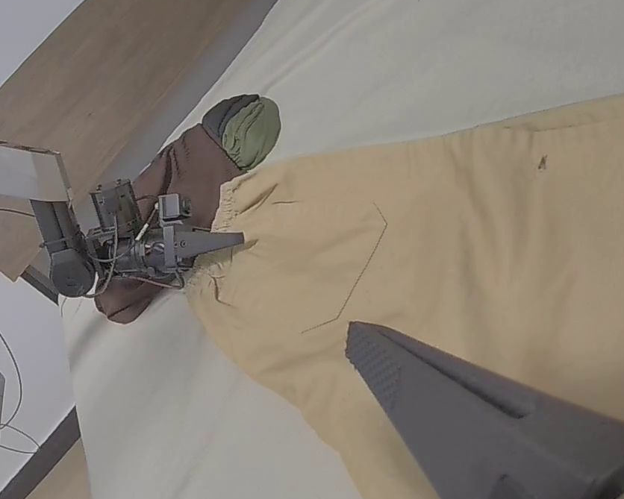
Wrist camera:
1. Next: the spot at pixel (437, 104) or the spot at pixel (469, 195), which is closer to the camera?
It's the spot at pixel (469, 195).
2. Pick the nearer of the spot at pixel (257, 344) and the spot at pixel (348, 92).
It's the spot at pixel (257, 344).
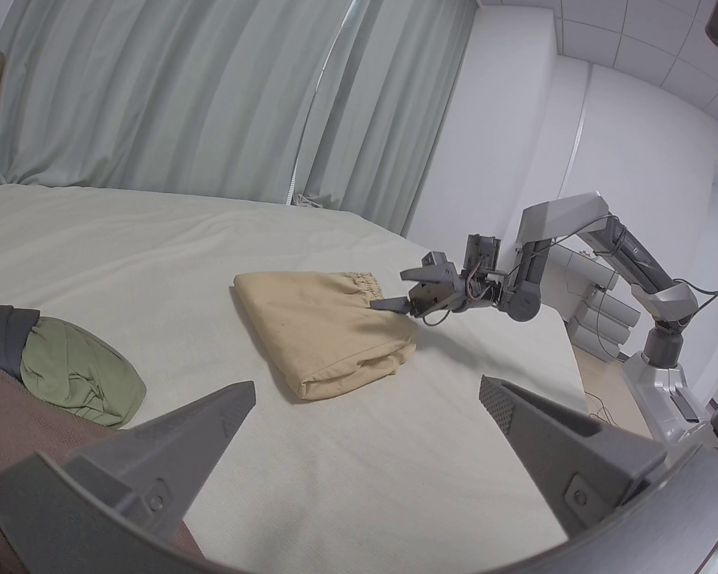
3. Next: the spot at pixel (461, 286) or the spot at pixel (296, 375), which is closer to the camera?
It's the spot at pixel (296, 375).
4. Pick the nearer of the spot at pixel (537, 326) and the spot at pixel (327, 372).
It's the spot at pixel (327, 372).
